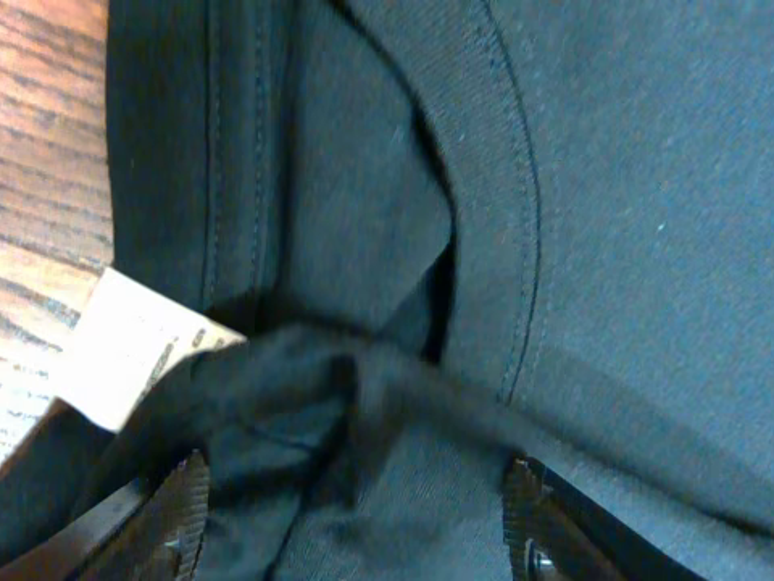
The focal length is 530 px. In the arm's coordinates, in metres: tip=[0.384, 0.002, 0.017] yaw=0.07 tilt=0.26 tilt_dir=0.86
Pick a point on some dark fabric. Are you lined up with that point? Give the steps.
Dark fabric: at (531, 188)
Spot straight below the gripper: (339, 424)
Offset right in the image ≈ 0.042 m
Offset up in the image ≈ 0.050 m
Image right, in the arm's axes = (cos(yaw), sin(yaw)) = (cos(0.07), sin(0.07)) = (0.998, 0.070)
Image up, in the arm's axes = (-sin(yaw), cos(yaw)) = (-0.070, 0.998)
Move = offset right × image right + offset up × image up = 0.042 × (0.998, 0.070) + 0.050 × (-0.070, 0.998) = (0.038, 0.053) m
New position = tip + move = (0.384, 0.002) + (0.038, 0.053) = (0.422, 0.055) m
Distance to move = √(0.038² + 0.053²) = 0.065 m
Lined up (within 0.02 m)? 0.065 ≥ 0.02, so no
